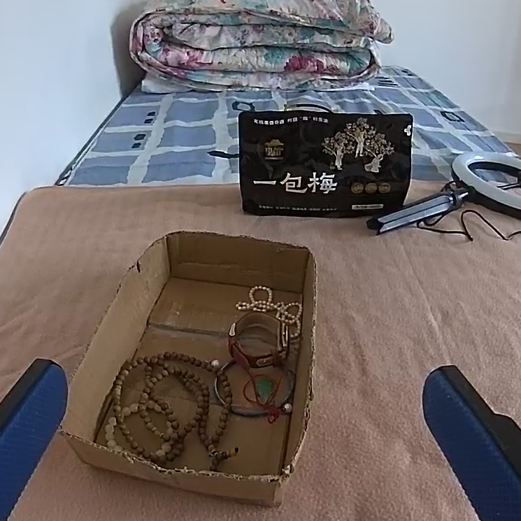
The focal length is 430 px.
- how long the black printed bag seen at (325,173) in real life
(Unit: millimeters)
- I'd guess 235 millimeters.
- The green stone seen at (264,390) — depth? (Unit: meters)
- Its depth is about 0.364 meters.
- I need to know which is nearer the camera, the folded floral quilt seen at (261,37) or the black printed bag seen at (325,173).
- the black printed bag
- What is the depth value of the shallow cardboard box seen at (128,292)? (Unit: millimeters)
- Looks like 403 millimeters.
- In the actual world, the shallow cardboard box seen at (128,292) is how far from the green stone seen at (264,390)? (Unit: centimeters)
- About 15.8 centimeters, straight-line.
